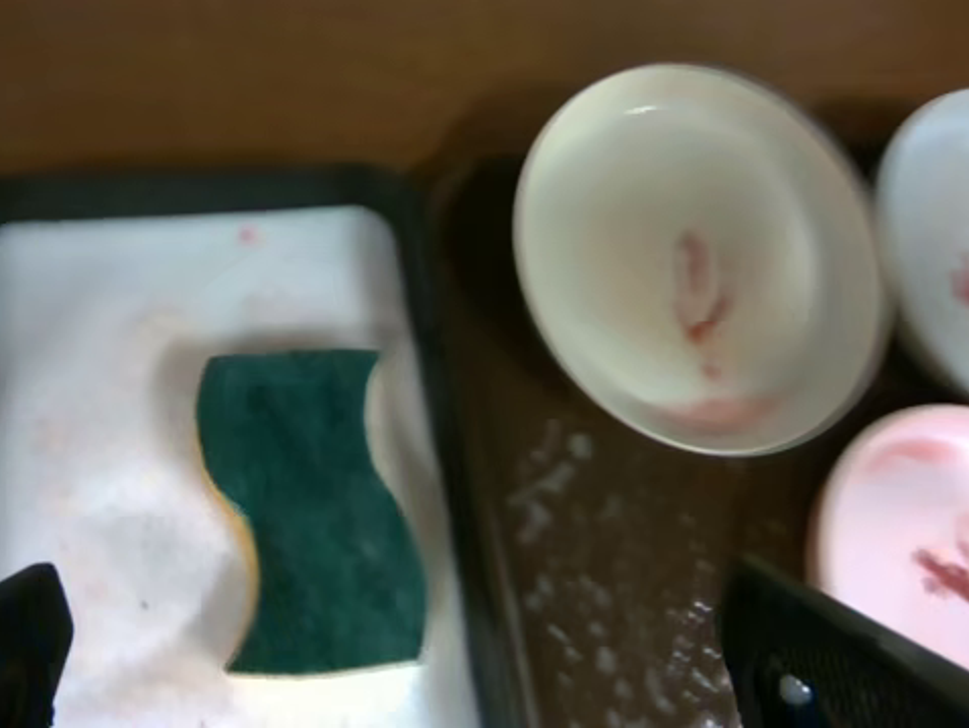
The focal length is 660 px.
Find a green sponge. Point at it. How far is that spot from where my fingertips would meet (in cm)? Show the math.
Where the fingertips would meet: pixel (390, 597), depth ≈ 9.5 cm
Green sponge: pixel (340, 615), depth ≈ 22.5 cm
Ahead = object depth - fingertip depth = 22.5 - 9.5 = 13.0 cm
Right of the fingertips ≈ -1.8 cm
Down from the fingertips ≈ 5.2 cm
Distance = √(ahead² + right² + down²) = √(13.0² + (-1.8)² + 5.2²) = 14.1 cm
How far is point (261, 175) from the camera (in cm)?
27.9
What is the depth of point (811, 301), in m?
0.331
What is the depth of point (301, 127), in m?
0.323
